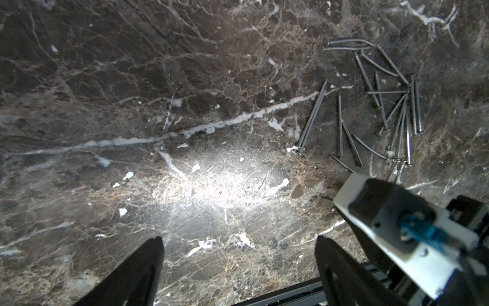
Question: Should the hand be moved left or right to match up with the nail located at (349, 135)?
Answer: Right.

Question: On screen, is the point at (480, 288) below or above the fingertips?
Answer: Below.

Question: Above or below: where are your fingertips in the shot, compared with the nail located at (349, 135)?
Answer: Below.

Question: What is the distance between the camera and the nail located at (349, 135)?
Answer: Around 8.2 inches.

